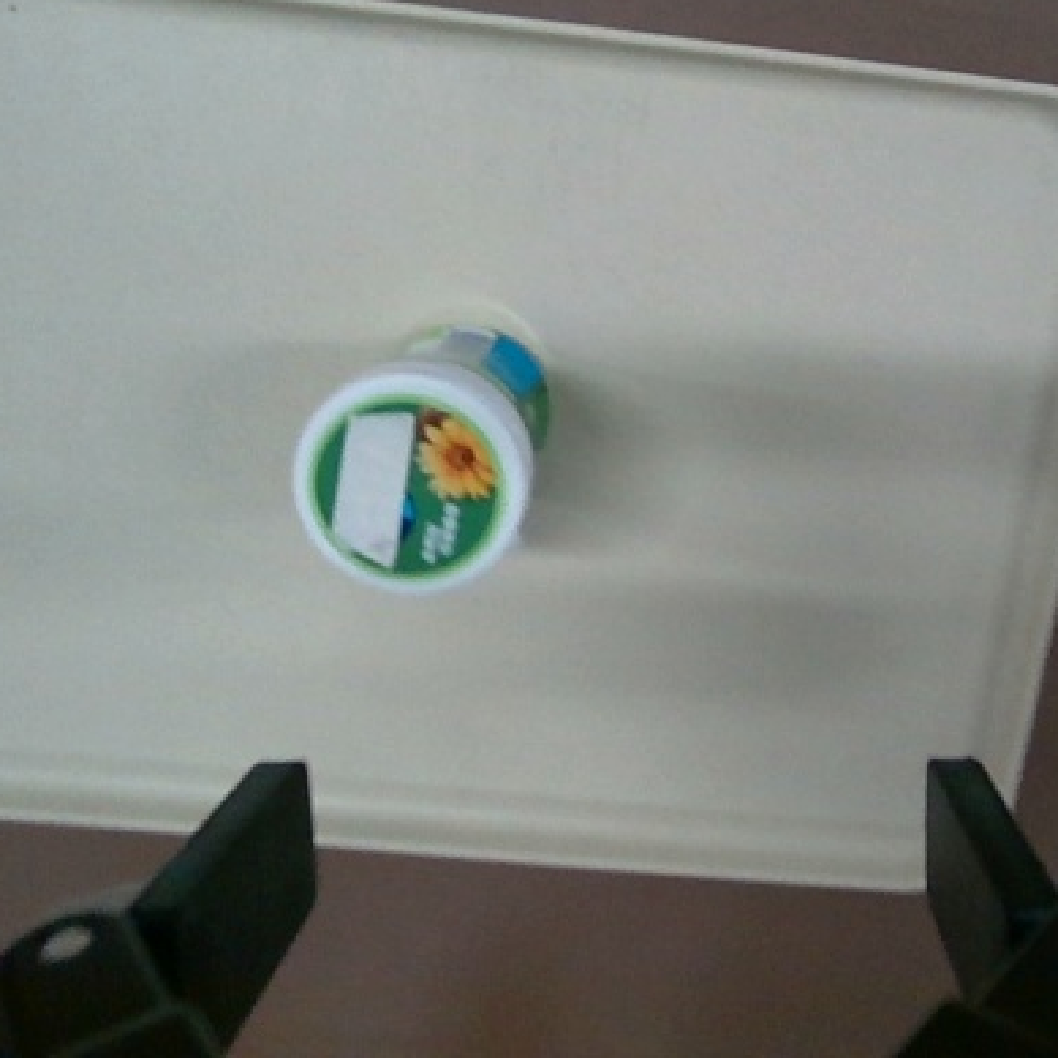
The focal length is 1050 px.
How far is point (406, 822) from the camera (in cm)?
35.6
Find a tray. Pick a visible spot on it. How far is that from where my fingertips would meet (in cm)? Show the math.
Where the fingertips would meet: pixel (624, 767), depth ≈ 15.5 cm
Tray: pixel (129, 213), depth ≈ 30.7 cm
Forward = object depth - fingertip depth = 30.7 - 15.5 = 15.2 cm
Right of the fingertips ≈ -15.5 cm
Down from the fingertips ≈ -11.0 cm
Total distance = √(forward² + right² + down²) = √(15.2² + (-15.5)² + (-11.0)²) = 24.3 cm
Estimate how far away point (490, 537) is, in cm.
24.8
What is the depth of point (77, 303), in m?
0.312
